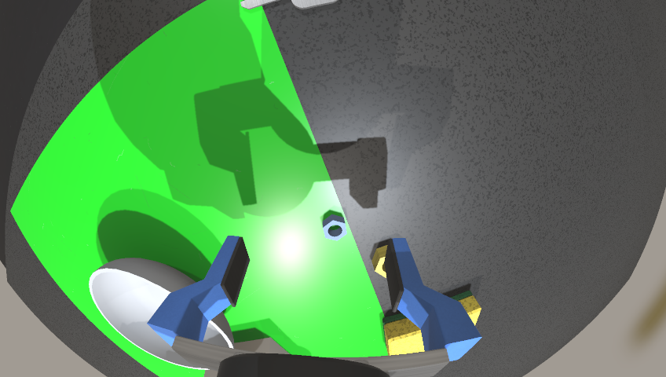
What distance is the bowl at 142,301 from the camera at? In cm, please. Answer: 15.8
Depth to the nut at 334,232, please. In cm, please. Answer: 14.6
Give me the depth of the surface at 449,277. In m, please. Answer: 0.181
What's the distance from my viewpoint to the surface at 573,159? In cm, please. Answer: 14.5
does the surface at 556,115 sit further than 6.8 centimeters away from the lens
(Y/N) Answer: Y
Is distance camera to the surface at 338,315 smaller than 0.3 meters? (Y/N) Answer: Y
